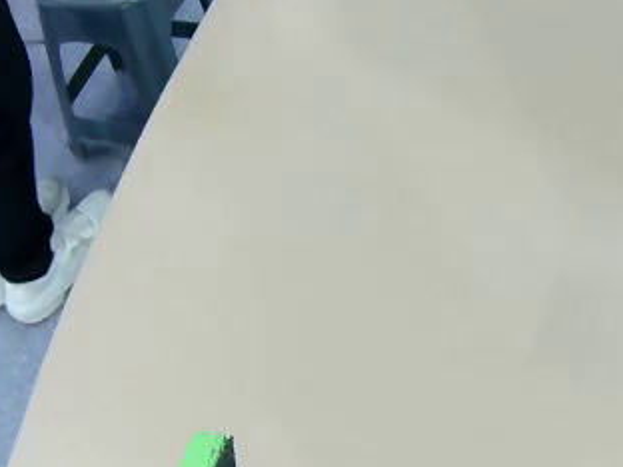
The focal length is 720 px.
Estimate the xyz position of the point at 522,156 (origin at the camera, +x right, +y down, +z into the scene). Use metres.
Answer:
(0.109, -0.041, 0.364)

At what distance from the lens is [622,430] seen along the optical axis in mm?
278

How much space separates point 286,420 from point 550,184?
176 millimetres

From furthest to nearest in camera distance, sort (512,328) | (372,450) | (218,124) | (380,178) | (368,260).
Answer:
(218,124), (380,178), (368,260), (512,328), (372,450)

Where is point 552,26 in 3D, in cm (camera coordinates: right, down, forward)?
(14.6, -13.0, 42.0)

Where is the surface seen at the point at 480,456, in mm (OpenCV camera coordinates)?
(67, 91, 279)

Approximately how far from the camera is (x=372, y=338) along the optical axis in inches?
12.36

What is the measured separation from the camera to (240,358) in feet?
1.033

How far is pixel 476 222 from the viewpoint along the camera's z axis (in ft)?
1.126

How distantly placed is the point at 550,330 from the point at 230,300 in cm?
14.5

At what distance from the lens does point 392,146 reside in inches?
14.74

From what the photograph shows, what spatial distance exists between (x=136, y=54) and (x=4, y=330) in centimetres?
59.1

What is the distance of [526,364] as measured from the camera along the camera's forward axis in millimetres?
299

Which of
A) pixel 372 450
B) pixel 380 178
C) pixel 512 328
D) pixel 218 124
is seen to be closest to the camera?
pixel 372 450

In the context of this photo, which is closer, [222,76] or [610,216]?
[610,216]

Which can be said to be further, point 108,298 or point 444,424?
point 108,298

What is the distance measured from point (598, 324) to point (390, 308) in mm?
95

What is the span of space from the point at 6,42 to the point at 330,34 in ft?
2.191

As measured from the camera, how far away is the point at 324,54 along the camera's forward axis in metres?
0.418

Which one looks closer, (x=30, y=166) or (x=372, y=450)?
(x=372, y=450)

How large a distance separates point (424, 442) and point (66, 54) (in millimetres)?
1548

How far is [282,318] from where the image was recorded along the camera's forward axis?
1.061 feet

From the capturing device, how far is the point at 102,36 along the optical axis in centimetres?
127.9
